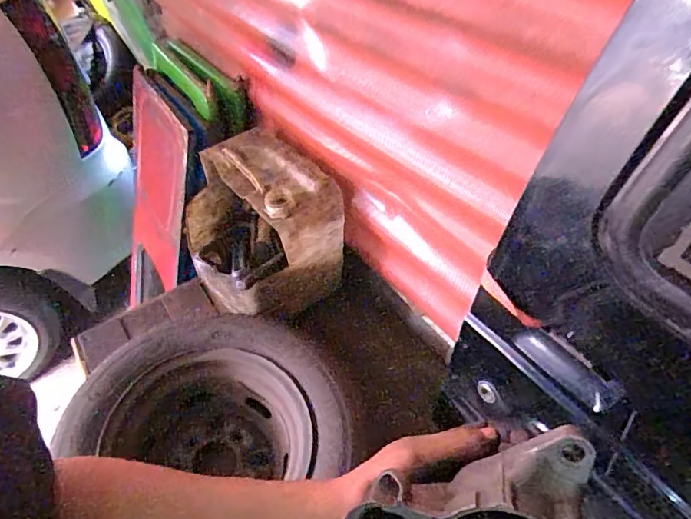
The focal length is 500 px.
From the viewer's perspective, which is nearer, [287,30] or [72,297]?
[287,30]

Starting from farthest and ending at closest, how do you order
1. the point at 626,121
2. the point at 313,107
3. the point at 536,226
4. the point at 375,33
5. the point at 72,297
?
1. the point at 72,297
2. the point at 313,107
3. the point at 375,33
4. the point at 536,226
5. the point at 626,121

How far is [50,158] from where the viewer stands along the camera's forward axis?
132.6 centimetres

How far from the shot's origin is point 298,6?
2.469ft

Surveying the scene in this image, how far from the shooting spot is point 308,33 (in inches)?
30.43

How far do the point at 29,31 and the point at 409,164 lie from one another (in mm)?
1093

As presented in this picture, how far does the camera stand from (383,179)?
85.3 cm

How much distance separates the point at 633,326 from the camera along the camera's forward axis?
1.748 feet

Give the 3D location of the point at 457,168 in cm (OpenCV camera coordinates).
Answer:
(15.4, -12.7, 72.4)

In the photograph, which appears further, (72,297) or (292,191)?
(72,297)

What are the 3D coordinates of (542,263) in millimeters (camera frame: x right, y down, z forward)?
(208, 5, 564)

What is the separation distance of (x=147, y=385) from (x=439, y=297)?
52.3cm

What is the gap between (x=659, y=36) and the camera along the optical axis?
1.249 ft

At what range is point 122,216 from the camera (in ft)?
4.911

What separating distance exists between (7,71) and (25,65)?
4.8cm

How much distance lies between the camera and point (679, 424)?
614 mm

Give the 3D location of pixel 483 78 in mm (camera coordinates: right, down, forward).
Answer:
(152, -204, 589)

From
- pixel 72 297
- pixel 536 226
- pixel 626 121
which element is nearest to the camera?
pixel 626 121

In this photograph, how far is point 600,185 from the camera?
1.548ft

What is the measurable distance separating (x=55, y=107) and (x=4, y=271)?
51.1 centimetres

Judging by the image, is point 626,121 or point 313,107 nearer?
point 626,121

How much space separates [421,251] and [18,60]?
114.6cm

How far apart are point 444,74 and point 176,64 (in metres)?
0.750
